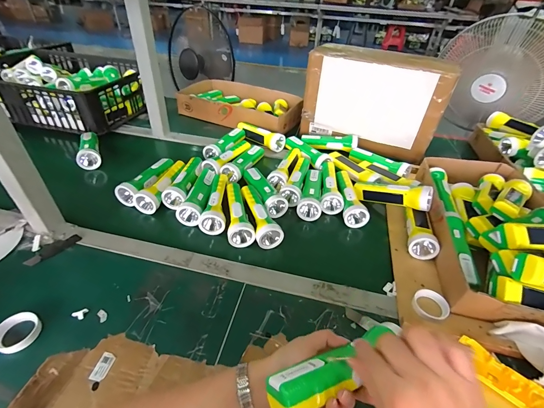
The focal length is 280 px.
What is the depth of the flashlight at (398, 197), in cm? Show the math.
Endpoints: (353, 188), (432, 198)
Actual size: about 18.2 cm
Size in the image = sqrt((432 - 353)^2 + (198 - 188)^2) = 80 px
Distance = focal length * actual size / size in the image = 280 * 18.2 / 80 = 63.7 cm
